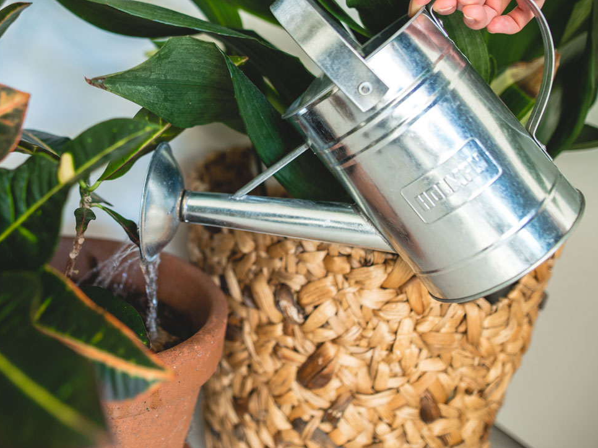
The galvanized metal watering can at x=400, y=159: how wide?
5.5 inches

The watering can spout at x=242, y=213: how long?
6.8 inches

